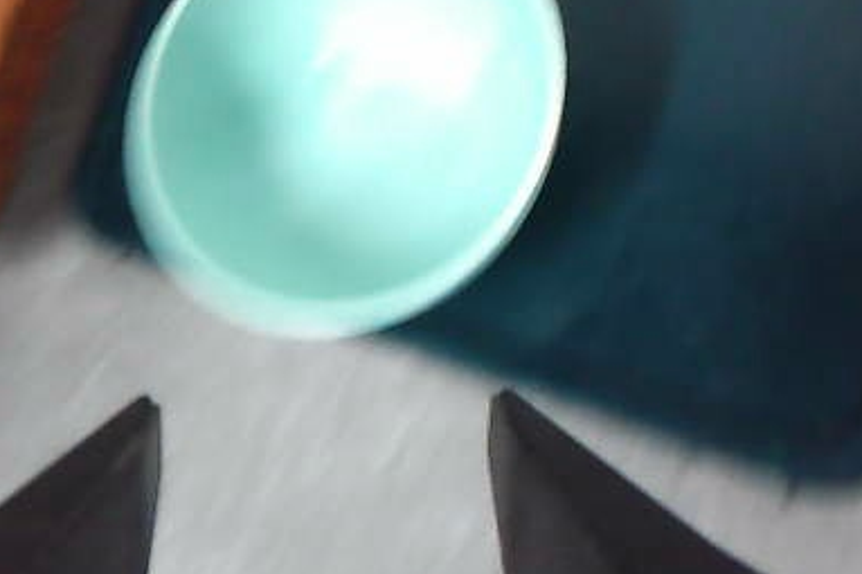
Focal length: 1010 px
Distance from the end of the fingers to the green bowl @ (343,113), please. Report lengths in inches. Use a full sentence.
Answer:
The green bowl @ (343,113) lies roughly 8.2in from the fingertips.
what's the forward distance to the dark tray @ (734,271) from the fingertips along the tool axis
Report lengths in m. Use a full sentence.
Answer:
Projected onto the approach axis, the distance from the fingertips to the dark tray @ (734,271) comes to 0.140m.
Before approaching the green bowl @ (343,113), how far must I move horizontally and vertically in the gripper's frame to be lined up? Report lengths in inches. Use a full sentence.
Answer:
The in-plane displacement from the gripper axis to the green bowl @ (343,113) amounts to 0.3in to the right and 1.0in down.
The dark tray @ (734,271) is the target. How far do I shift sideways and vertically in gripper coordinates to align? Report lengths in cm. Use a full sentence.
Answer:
The alignment correction needed for the dark tray @ (734,271) in the gripper's frame is 11.0cm to the right and 4.7cm down.
